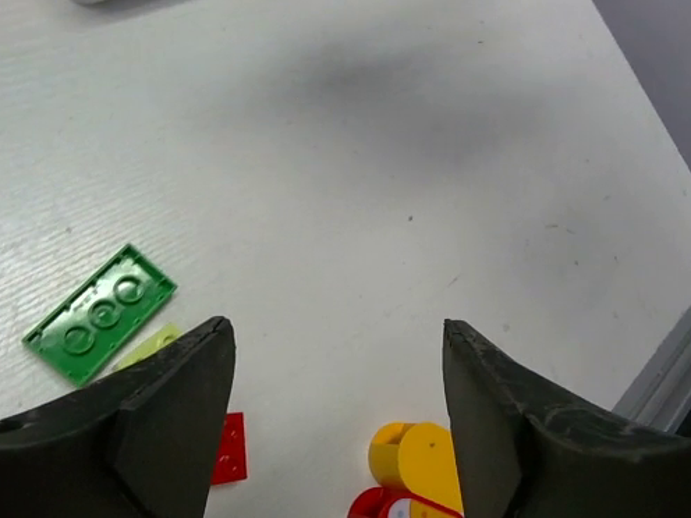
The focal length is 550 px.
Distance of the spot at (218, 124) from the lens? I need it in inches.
12.5
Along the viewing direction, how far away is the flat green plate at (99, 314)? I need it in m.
0.259
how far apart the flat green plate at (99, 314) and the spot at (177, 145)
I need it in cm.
10.2
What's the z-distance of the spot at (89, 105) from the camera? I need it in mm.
286
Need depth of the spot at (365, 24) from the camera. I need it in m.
0.394
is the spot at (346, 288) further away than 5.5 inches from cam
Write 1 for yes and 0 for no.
1
